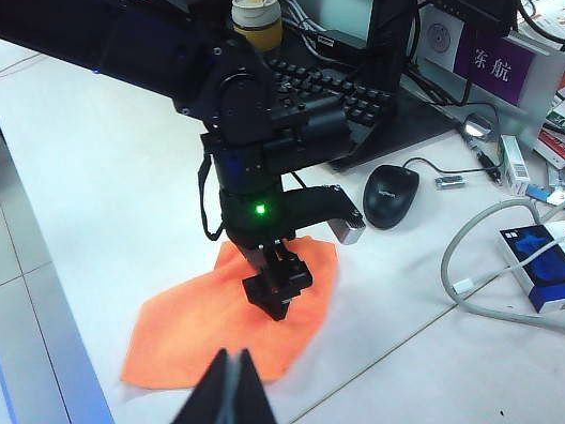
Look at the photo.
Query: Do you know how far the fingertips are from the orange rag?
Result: 43.2 cm.
